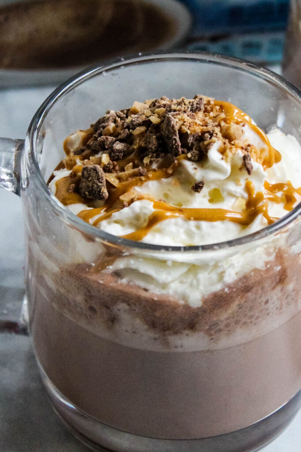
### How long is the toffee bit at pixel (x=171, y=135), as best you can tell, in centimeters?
1.2 cm

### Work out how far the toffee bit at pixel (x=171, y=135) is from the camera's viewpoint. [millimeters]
247 mm

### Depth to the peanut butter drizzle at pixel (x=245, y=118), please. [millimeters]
262 mm

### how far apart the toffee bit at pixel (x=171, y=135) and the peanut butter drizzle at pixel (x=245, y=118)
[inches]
1.1 in

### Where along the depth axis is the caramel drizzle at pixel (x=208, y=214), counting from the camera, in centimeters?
23.6 cm

